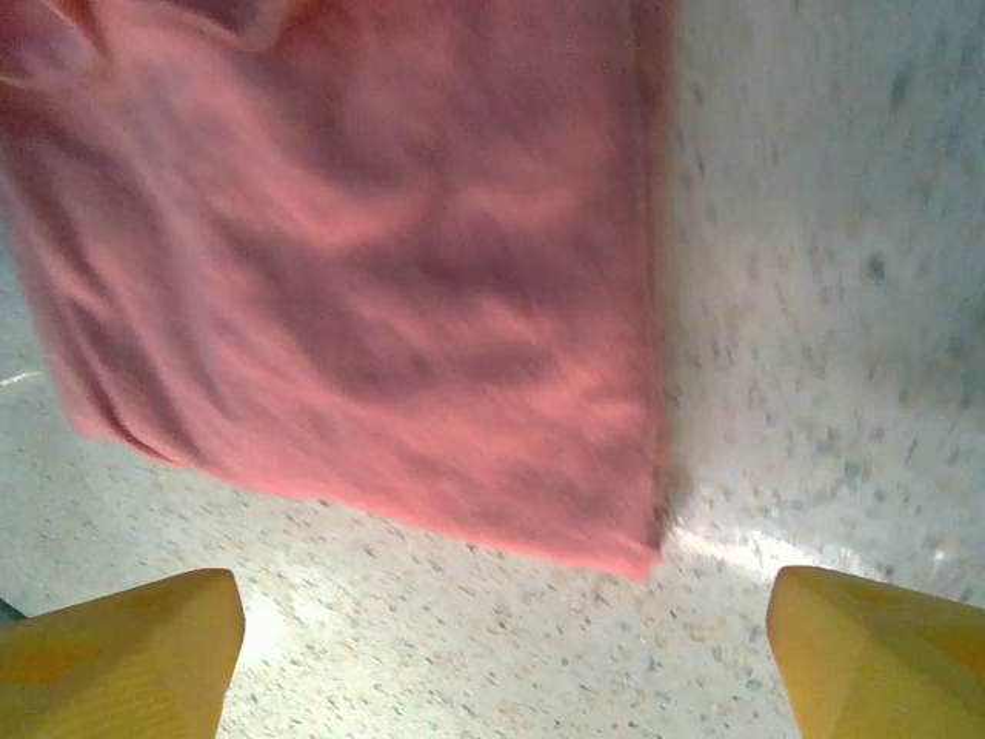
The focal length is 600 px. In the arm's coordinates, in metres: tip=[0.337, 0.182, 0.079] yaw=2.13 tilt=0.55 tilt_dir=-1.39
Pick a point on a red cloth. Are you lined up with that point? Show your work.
Red cloth: at (327, 237)
Spot straight below the gripper: (605, 485)
Gap right in the picture ≈ -0.069 m
Gap up in the picture ≈ 0.052 m
Picture right, in the arm's axes = (cos(yaw), sin(yaw)) = (cos(2.13), sin(2.13)) = (-0.531, 0.848)
Picture up, in the arm's axes = (-sin(yaw), cos(yaw)) = (-0.848, -0.531)
Move = gap right · picture right + gap up · picture up = -0.069 · (-0.531, 0.848) + 0.052 · (-0.848, -0.531) = (-0.007, -0.086) m
Goal = tip + move = (0.337, 0.182) + (-0.007, -0.086) = (0.330, 0.096) m
Length of the move = √((-0.007)² + (-0.086)²) = 0.086 m
Lined up (within 0.02 m)? 0.086 ≥ 0.02, so no
